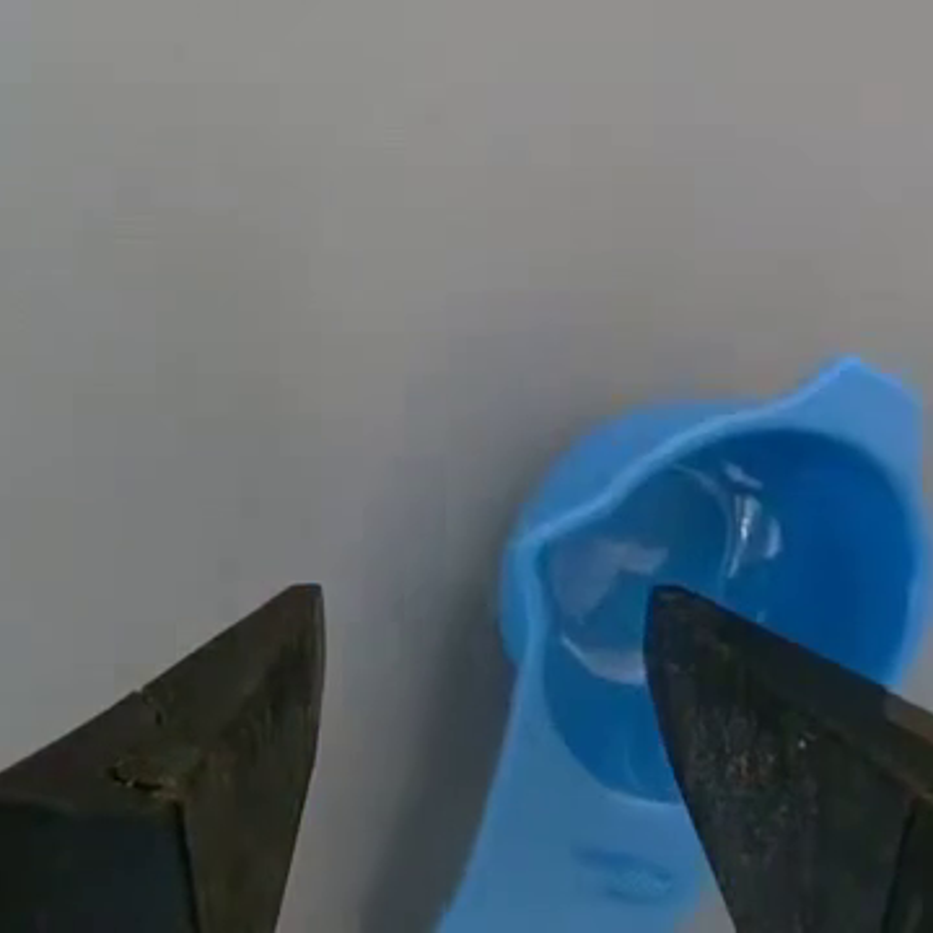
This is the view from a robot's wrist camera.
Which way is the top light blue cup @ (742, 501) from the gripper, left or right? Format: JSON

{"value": "right"}

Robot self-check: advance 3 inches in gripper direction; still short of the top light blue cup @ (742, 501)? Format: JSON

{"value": false}

